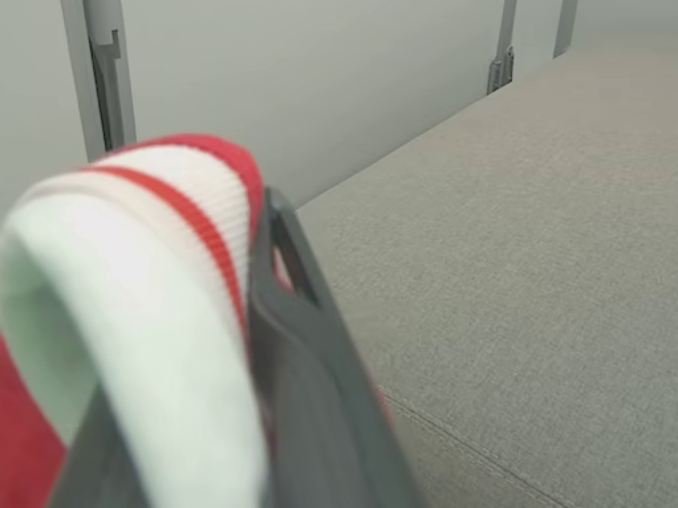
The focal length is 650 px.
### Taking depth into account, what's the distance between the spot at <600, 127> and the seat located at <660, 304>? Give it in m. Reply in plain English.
About 0.322m apart.

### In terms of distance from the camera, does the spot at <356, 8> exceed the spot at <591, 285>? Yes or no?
Yes

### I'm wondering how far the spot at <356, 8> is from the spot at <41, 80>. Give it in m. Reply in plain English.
Somewhere around 0.586m.

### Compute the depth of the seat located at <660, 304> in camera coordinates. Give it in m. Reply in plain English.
Approximately 0.526m.

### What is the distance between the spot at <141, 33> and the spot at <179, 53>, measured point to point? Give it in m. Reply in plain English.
Approximately 0.070m.

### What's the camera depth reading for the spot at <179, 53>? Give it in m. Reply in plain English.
Depth: 0.787m.

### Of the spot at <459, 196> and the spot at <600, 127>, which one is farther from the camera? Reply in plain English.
The spot at <600, 127>.

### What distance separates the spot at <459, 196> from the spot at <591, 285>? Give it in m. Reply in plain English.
roughly 0.160m

